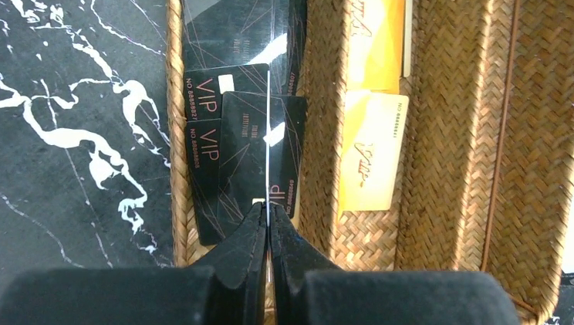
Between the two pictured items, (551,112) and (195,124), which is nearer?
(195,124)

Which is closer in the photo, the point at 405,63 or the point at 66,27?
the point at 66,27

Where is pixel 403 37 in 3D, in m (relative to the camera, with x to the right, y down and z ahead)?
(0.082, -0.088, 0.239)

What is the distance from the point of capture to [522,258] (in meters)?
0.257

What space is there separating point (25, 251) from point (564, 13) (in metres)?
0.379

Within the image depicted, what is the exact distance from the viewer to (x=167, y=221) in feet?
0.712

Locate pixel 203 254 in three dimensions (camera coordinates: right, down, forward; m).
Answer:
(-0.058, 0.063, 0.225)

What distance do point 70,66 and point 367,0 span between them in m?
0.188

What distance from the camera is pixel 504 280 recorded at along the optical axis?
270mm

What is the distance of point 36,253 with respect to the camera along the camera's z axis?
197mm

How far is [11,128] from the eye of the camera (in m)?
0.184

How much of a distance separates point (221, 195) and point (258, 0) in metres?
0.124

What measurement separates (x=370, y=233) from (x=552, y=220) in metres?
0.122

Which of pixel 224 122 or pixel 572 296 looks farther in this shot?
pixel 572 296

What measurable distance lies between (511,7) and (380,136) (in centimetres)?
14.6

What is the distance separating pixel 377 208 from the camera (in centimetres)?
25.2

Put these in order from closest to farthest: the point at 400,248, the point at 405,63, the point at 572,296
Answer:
1. the point at 405,63
2. the point at 400,248
3. the point at 572,296

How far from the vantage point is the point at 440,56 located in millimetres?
221

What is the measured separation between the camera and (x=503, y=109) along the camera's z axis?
0.270 m

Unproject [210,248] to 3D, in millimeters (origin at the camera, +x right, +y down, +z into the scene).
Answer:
(-53, 59, 227)

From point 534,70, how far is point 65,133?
0.321 metres

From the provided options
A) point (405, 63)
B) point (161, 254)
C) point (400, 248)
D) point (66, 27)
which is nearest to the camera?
point (66, 27)

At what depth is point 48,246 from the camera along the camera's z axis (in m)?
0.198
